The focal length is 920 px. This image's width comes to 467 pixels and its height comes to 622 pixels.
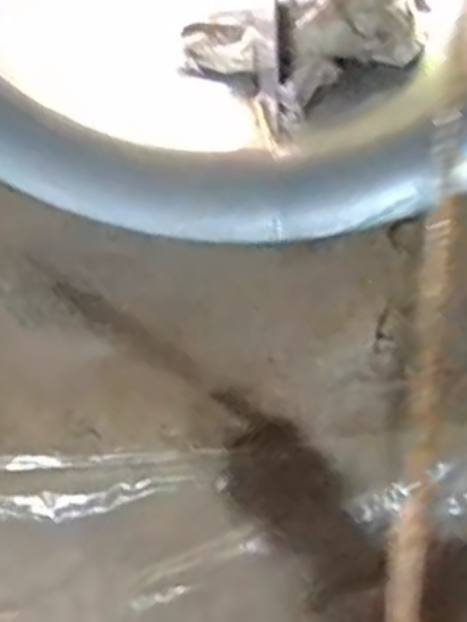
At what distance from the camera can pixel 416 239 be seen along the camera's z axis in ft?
1.60

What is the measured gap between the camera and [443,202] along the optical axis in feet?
1.52

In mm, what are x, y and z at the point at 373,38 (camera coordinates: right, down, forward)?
(77, -151, 506)

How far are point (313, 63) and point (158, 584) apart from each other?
15.45 inches

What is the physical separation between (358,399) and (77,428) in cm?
17.2

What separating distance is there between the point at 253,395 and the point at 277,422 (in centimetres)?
2.9

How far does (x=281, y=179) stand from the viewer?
1.503 feet

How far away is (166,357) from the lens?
531mm

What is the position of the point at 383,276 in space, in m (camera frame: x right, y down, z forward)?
(0.081, -0.020, 0.507)

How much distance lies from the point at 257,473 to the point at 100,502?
0.339ft

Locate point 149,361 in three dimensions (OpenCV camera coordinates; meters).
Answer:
(-0.049, 0.029, 0.532)

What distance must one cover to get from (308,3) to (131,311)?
0.19 metres

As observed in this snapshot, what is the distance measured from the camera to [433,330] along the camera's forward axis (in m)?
0.54

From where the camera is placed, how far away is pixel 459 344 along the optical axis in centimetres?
54.8

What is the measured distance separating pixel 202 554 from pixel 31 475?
0.15m

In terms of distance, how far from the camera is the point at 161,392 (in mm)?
548

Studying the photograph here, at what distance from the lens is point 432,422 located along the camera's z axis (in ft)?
1.95

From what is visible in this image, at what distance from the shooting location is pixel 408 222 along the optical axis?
1.555 feet
